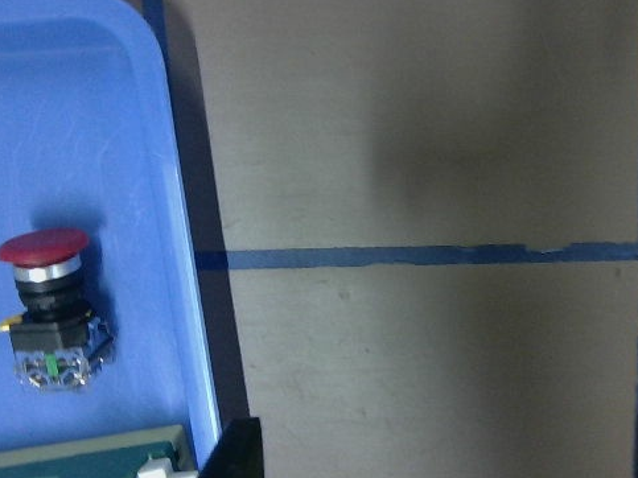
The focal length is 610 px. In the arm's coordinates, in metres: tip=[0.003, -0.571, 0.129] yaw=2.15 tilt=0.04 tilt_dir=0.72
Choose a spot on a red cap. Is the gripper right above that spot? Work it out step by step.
Red cap: pixel (40, 248)
Spot straight below the gripper: (421, 273)
Error right in the picture ~ -0.175 m
Error up in the picture ~ 0.023 m
Picture right, in the arm's axes = (cos(yaw), sin(yaw)) = (cos(2.15), sin(2.15)) = (-0.547, 0.837)
Picture up, in the arm's axes = (-sin(yaw), cos(yaw)) = (-0.837, -0.547)
Move = error right * picture right + error up * picture up = -0.175 * (-0.547, 0.837) + 0.023 * (-0.837, -0.547) = (0.076, -0.159) m
Goal = tip + move = (0.003, -0.571) + (0.076, -0.159) = (0.079, -0.730) m
Length of the move = sqrt(0.076**2 + (-0.159)**2) = 0.176 m
Lined up (within 0.02 m)? 0.176 >= 0.02, so no
